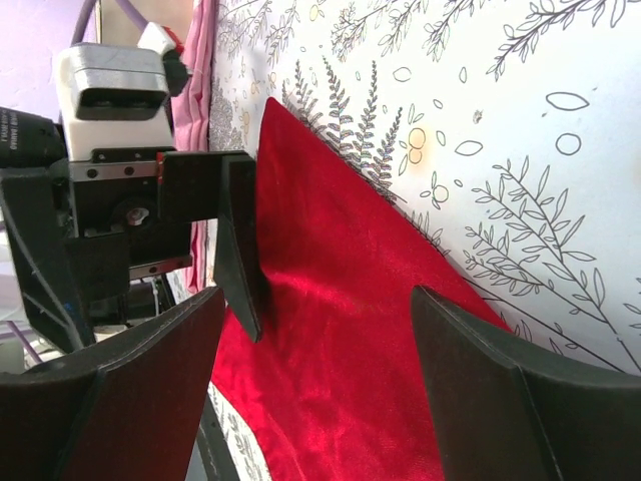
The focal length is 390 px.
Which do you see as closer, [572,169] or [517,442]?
[517,442]

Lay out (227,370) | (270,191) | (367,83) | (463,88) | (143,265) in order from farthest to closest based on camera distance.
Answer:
(227,370)
(143,265)
(270,191)
(367,83)
(463,88)

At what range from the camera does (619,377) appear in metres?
0.068

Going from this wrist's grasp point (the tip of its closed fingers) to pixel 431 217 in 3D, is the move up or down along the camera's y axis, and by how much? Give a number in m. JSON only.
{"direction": "up", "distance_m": 0.029}

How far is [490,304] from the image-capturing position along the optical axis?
12.7cm

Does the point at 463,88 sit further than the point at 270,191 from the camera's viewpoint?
No

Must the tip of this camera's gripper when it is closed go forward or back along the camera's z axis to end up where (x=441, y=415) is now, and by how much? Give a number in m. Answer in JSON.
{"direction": "back", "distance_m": 0.033}

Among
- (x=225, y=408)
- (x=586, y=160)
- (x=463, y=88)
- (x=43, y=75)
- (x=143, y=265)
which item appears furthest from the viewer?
(x=43, y=75)

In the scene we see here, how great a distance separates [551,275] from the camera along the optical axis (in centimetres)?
10.9

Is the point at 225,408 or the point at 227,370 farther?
the point at 225,408

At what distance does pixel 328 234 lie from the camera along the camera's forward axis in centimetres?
20.3

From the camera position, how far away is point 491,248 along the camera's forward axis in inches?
4.91

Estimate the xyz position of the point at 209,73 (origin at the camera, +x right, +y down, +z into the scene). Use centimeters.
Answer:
(-10.2, -15.7, 35.8)

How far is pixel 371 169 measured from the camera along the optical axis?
17.3 centimetres

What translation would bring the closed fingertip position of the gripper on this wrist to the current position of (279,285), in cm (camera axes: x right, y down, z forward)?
(-2.5, 0.6, 10.2)

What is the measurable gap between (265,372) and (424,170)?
199 millimetres

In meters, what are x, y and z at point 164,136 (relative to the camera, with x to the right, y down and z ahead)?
(-0.098, -0.068, 0.247)

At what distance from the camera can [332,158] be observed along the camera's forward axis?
19.2 centimetres

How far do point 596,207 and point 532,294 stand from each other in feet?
0.097

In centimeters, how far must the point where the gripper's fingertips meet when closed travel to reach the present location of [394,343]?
4.4

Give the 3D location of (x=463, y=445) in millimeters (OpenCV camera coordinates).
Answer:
(36, 50, 98)

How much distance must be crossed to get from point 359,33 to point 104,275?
0.684 ft

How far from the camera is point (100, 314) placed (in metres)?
0.582

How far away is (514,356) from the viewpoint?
0.272 ft

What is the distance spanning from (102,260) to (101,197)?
0.130 feet

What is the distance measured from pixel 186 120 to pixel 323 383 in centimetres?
28.2

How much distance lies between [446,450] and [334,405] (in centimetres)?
10.6
